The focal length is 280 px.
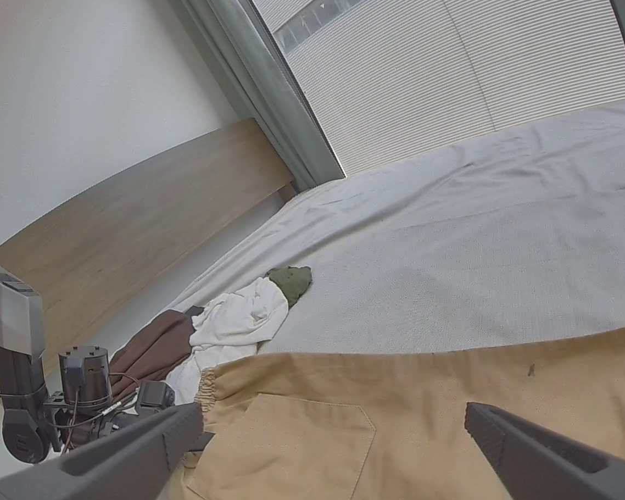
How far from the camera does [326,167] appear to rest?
4.457 ft

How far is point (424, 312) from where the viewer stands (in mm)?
302

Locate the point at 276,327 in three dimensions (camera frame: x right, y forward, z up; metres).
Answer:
(-0.057, 0.435, -0.120)

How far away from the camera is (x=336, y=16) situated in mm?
1046

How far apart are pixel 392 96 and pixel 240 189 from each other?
2.550ft

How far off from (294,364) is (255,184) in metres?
1.156

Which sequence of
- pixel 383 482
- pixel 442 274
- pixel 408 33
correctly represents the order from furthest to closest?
pixel 408 33 → pixel 442 274 → pixel 383 482

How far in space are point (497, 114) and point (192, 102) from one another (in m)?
1.341

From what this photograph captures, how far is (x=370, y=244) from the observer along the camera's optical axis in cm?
53.1

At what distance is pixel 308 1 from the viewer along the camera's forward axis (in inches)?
41.92

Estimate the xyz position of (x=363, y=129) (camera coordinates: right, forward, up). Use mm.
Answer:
(231, 1264, 564)

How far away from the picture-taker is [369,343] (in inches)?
12.16

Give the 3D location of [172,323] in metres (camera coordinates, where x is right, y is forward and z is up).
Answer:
(-0.299, 0.563, -0.152)

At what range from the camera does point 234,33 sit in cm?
111.1

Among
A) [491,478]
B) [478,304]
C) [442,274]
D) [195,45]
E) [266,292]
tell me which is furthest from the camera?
[195,45]

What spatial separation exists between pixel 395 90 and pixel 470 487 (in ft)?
4.264

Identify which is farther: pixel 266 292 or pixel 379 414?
pixel 266 292

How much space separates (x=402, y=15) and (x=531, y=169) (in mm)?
902

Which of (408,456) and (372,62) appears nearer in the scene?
(408,456)

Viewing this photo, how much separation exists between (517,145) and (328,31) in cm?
98.1

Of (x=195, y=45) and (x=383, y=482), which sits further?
(x=195, y=45)

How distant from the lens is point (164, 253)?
969 millimetres

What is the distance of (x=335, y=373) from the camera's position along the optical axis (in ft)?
0.806
